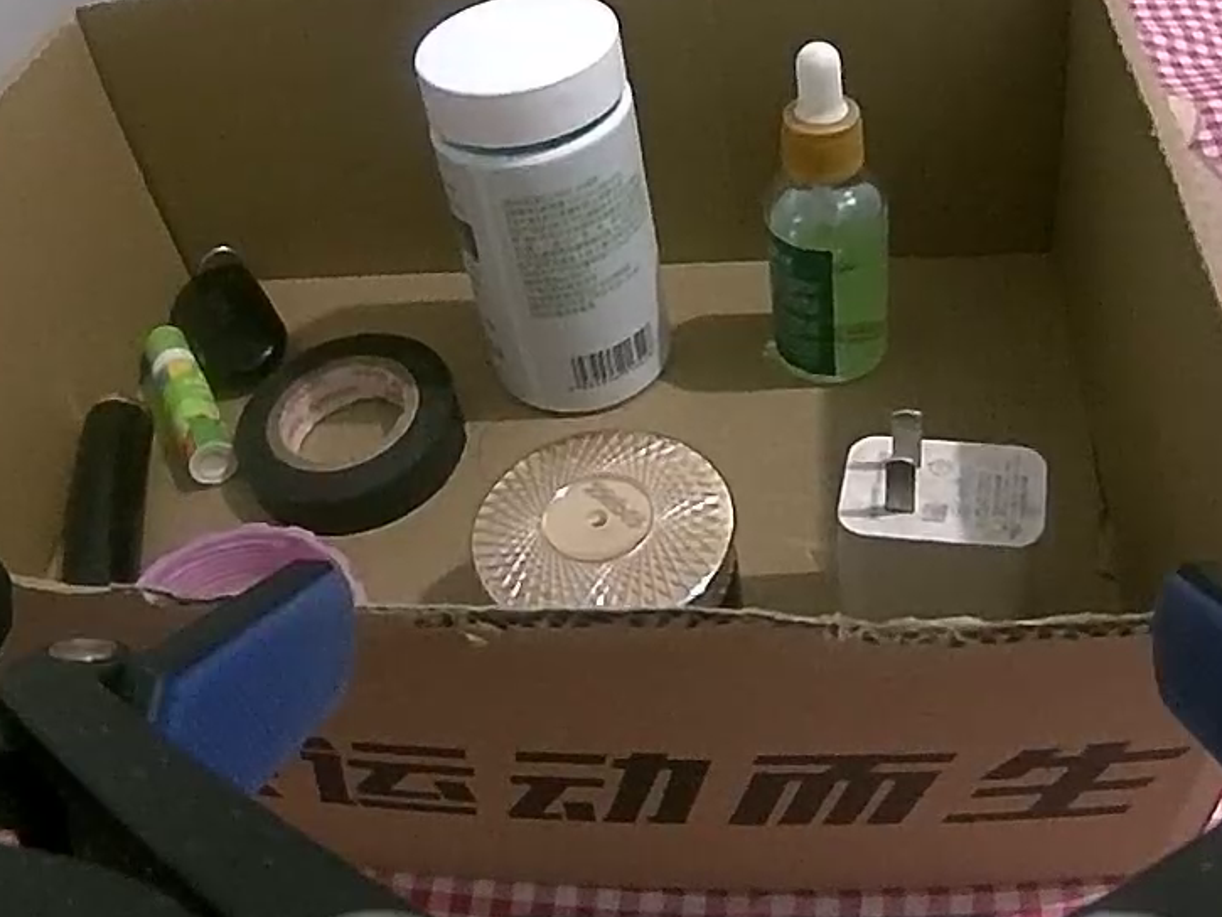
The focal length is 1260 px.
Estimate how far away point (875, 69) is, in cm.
36.1
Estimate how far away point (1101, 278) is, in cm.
31.9
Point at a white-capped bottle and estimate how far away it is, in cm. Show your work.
Pixel: (548, 196)
Edge pixels: (460, 227), (648, 180)
Apparent span = √((648 - 460)² + (227 - 180)²) = 194 px
Physical span ≈ 5.1 cm
Distance = focal length · physical span / apparent span = 1260 · 5.1 / 194 = 33.1 cm
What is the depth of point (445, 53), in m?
0.307
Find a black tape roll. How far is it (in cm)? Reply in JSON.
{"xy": [349, 432], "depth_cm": 35.5}
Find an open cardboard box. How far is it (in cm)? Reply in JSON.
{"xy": [750, 786], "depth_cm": 20.5}
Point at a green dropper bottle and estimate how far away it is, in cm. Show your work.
Pixel: (826, 246)
Edge pixels: (766, 211), (889, 211)
Apparent span = 889 - 766 = 123 px
Physical span ≈ 3.3 cm
Distance = focal length · physical span / apparent span = 1260 · 3.3 / 123 = 33.8 cm
